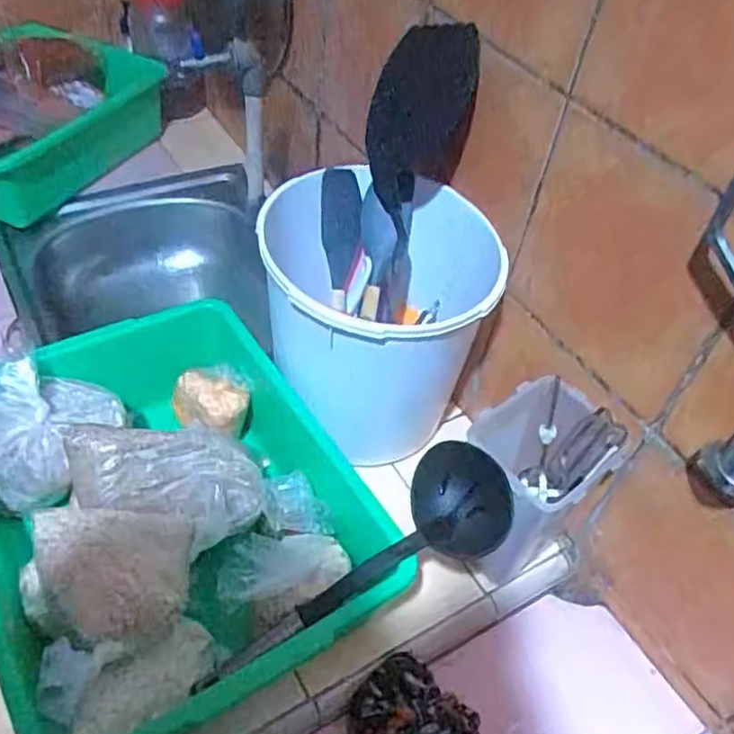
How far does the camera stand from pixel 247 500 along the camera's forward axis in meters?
0.616

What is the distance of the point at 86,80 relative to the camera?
1144 mm

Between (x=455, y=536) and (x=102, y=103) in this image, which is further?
(x=102, y=103)

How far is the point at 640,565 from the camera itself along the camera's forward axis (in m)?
0.645

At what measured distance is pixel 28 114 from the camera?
3.561ft

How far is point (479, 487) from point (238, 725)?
28.5 cm

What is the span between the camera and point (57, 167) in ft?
3.342

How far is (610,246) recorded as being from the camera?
57.4 centimetres

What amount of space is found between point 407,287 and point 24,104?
72.2cm

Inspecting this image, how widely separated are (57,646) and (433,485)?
0.308 m

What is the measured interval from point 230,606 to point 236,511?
0.121m

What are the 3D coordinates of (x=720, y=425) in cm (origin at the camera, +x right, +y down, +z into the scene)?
(27.2, 4.5, 51.2)

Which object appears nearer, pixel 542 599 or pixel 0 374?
pixel 0 374

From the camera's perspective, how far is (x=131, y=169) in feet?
3.869

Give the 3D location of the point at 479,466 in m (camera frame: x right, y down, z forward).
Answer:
(0.095, 0.083, 0.559)

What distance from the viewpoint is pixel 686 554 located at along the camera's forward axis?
1.926 feet

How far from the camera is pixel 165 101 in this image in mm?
1317

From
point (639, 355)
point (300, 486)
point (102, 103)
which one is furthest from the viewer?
point (102, 103)

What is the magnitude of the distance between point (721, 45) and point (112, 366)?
619 millimetres

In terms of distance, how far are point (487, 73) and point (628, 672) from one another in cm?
59.2

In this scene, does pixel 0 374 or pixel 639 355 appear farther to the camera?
pixel 0 374

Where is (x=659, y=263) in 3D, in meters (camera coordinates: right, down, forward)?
(0.229, -0.081, 0.523)

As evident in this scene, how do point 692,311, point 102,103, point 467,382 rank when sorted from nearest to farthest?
point 692,311
point 467,382
point 102,103
